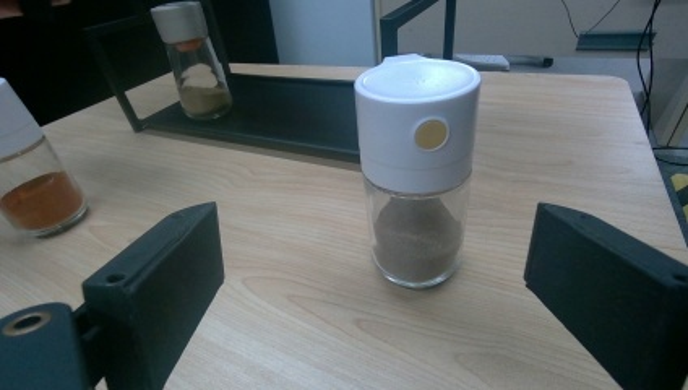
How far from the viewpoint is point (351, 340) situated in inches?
8.96

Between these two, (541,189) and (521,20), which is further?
(521,20)

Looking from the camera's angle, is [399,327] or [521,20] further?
[521,20]

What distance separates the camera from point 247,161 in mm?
433

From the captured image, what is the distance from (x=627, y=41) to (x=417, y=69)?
1.49 m

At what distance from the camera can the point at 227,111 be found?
0.54 m

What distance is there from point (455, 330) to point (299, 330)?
102 mm

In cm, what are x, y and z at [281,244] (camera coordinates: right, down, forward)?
(-5.4, 4.3, 30.8)

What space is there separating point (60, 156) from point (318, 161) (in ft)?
1.28

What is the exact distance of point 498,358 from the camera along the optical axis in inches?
8.18

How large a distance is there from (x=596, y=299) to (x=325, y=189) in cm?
30.3

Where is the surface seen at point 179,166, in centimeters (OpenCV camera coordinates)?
(-20.6, -3.6, 44.1)

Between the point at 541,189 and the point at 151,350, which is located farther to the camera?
the point at 541,189

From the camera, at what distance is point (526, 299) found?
0.24 metres

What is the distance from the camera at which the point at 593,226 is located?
8.1 cm

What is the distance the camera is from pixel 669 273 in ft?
0.21

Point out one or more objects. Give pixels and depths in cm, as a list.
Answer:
- pepper shaker (416, 166): 18.9 cm

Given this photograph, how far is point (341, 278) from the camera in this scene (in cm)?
27.0
